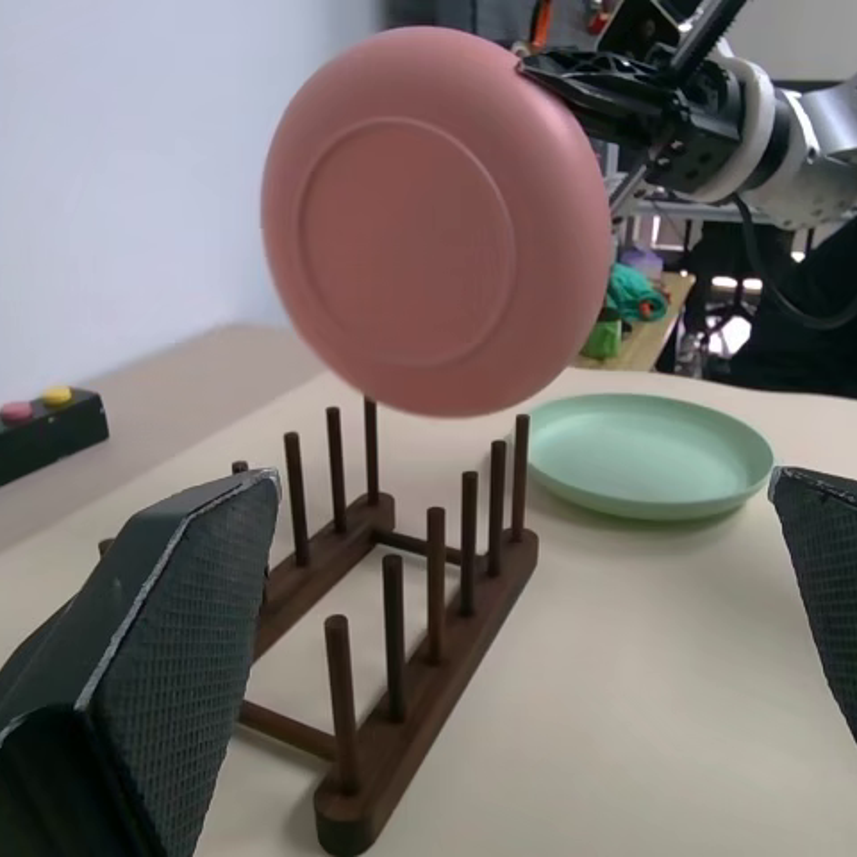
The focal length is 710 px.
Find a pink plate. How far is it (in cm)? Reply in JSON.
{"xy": [438, 224], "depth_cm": 26.4}
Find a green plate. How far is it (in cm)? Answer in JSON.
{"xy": [629, 456], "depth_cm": 51.1}
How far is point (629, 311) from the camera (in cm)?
102.9
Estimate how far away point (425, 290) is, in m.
0.28
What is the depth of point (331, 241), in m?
0.28
